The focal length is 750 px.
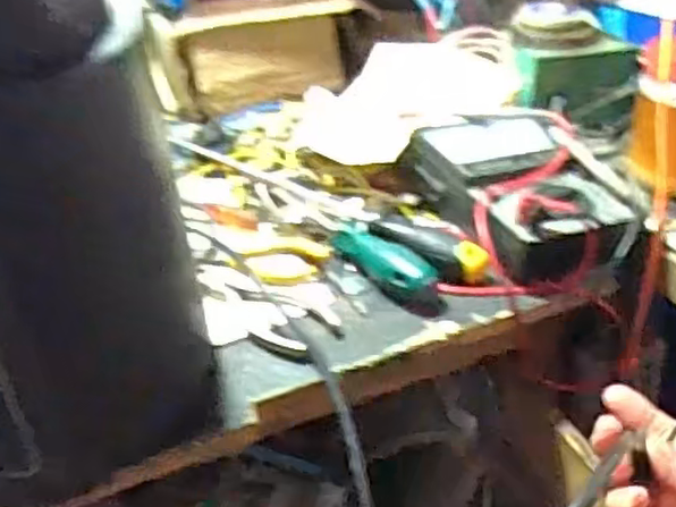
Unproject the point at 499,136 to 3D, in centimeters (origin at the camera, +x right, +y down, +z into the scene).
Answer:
(12.6, -9.1, 57.9)

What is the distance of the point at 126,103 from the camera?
366 mm

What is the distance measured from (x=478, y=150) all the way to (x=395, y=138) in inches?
3.25

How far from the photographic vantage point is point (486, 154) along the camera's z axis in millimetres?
554

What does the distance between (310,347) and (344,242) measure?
103 millimetres

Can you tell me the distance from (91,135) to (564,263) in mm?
296

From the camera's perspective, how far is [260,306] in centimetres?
49.2

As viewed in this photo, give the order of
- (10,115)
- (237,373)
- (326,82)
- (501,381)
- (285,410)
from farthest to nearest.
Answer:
(326,82) → (501,381) → (285,410) → (237,373) → (10,115)

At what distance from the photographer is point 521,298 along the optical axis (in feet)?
1.58

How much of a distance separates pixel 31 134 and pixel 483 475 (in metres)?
0.39

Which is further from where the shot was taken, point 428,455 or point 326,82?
point 326,82

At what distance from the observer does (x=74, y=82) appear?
1.146ft

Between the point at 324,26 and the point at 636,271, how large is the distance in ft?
1.22

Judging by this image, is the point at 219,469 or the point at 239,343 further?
the point at 219,469

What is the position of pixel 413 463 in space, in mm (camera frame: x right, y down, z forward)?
(55, 152, 536)

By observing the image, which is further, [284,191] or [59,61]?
[284,191]

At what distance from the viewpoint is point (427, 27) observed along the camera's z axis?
2.289 ft

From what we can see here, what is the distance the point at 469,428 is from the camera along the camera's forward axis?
55.3cm

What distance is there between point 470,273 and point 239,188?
0.750 feet

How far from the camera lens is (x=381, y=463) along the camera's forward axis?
0.53m

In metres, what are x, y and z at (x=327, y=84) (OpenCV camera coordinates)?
(-0.010, -0.163, 0.730)

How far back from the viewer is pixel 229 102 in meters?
0.71

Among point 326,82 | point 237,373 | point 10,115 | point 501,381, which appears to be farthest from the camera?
point 326,82
